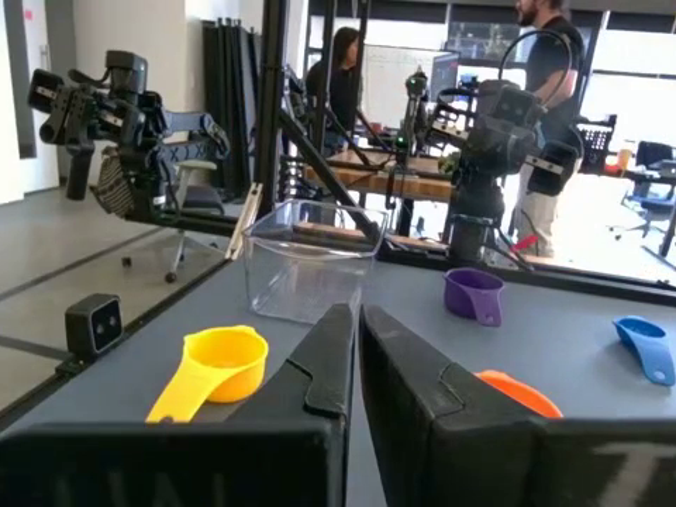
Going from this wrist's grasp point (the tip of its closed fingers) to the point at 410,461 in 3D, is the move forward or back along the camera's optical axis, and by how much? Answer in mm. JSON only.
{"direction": "back", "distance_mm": 43}

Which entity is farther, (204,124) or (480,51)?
(480,51)

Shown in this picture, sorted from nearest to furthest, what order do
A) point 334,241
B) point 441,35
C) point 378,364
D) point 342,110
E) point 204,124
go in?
point 378,364, point 334,241, point 204,124, point 342,110, point 441,35

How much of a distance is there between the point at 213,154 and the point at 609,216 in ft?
14.521

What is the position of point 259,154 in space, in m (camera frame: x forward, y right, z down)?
(0.822, -0.141, -0.179)

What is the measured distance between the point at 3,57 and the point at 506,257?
4960 mm

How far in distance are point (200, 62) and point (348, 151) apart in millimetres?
3129

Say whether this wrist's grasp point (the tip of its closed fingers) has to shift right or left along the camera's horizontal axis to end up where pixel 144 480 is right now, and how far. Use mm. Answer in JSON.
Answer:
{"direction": "left", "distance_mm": 22}

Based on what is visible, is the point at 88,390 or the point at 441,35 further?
the point at 441,35

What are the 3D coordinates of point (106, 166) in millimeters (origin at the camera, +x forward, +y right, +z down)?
(881, -454, -170)

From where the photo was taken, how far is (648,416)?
1.397 feet

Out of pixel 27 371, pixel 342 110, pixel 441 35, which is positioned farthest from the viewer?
pixel 441 35

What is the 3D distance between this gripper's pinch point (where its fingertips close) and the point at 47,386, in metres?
0.369

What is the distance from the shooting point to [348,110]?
8.557 feet

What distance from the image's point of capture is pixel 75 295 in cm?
281.5

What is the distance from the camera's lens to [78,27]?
4497mm

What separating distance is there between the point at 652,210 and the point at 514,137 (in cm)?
464.9

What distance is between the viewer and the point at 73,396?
361 mm

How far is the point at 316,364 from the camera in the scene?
7.4 centimetres

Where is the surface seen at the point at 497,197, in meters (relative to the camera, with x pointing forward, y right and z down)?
(0.732, 0.252, -0.088)

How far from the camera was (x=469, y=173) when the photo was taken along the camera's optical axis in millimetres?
724

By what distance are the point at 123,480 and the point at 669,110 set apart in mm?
5497

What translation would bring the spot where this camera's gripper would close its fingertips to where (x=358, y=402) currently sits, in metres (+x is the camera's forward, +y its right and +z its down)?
(0.290, 0.011, 0.110)

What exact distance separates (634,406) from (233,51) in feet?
16.627

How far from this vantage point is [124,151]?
0.857m

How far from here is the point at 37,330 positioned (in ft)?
7.822

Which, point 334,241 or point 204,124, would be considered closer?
point 334,241
